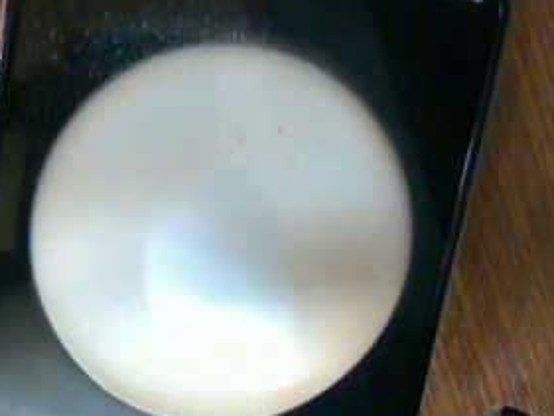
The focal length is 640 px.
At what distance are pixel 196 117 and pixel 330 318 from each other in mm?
36

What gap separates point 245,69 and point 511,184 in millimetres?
51

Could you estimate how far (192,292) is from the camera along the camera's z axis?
0.301 feet

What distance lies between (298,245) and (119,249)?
26 millimetres

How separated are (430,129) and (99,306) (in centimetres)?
5.6

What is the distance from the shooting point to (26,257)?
8.8 centimetres

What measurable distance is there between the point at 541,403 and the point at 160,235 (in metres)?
0.077

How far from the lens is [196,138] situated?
0.296ft

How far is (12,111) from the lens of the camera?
0.283ft

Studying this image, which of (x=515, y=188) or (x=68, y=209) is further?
(x=515, y=188)

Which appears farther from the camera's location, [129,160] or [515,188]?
[515,188]

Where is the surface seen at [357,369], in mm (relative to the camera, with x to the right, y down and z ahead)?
(12, 25, 102)

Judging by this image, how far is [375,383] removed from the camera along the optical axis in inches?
4.08

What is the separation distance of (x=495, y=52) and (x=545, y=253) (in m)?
0.037

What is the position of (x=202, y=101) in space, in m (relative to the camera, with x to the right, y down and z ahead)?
(-0.011, -0.015, 0.090)

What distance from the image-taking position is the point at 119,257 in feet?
0.292

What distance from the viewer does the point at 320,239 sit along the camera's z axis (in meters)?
0.096

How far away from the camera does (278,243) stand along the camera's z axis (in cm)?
9.4

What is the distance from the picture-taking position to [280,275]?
0.312ft

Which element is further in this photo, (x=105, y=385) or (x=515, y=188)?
(x=515, y=188)

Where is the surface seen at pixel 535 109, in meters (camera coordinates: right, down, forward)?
(0.042, -0.016, 0.113)
